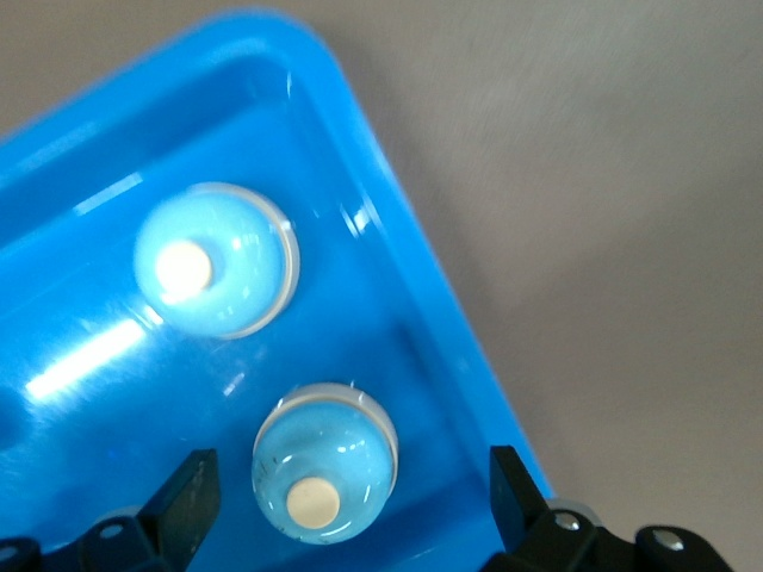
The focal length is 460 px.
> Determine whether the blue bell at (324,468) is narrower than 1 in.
no
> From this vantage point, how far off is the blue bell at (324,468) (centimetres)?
Estimated at 17.5 cm.
